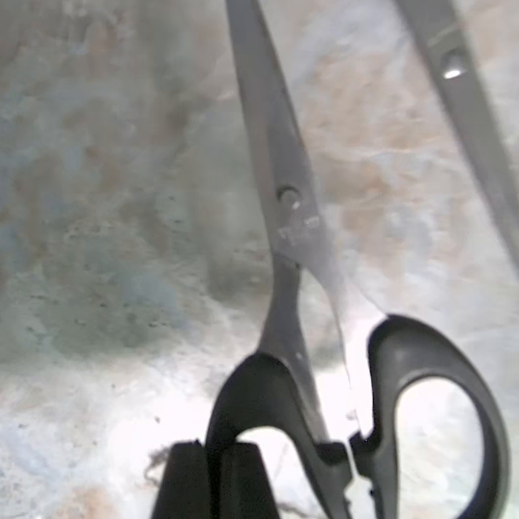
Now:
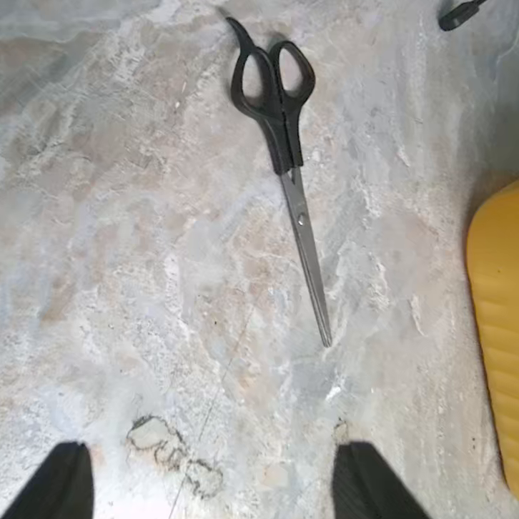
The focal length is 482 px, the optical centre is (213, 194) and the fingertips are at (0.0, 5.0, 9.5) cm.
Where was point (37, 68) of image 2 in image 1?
out of view
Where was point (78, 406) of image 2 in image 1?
[53, 440]
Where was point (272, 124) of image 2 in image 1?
out of view
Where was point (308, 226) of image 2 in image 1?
[473, 77]
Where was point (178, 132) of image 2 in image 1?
out of view
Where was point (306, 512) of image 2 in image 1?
out of view
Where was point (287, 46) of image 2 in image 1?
out of view
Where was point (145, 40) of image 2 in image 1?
out of view
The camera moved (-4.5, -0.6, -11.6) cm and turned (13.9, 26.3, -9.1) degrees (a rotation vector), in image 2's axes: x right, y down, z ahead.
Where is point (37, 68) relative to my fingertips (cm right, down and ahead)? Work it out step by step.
In image 1: out of view, so can't triangulate
Depth ≈ 18.7 cm
Right of the camera ≈ -6.8 cm
Down from the camera ≈ -4.6 cm
From the fingertips = (right, down, depth) - fingertips = (-6.8, -4.6, 18.7) - (0.0, 5.0, 9.5) = (-6.8, -9.6, 9.2) cm
Would closing now pinch that exact spot? no
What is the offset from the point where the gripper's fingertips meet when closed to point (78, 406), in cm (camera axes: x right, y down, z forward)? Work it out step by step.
In image 1: (53, 440)
Lens distortion: small
Corrected for the turn = (53, 440) rotated by (-13.9, -26.3, 9.1) degrees = (-435, 694)
Shift in x = -435 - 78 = -513 px
Pixels from centre = -435 - 213 = -648 px
Depth = (focal length * move right - pixels from centre * move ahead) / shift = (482 * (-4.5) - (-648) * (-11.6)) / (-513) = (-2169 - 7516.8) / (-513) = -9685.8 / (-513) = 18.9 cm
Right of the camera ≈ -5.3 cm
Down from the camera ≈ 7.8 cm
From the fingertips = (right, down, depth) - fingertips = (-5.3, 7.8, 18.9) - (0.0, 5.0, 9.5) = (-5.3, 2.8, 9.4) cm
Would closing now pinch that exact spot? no
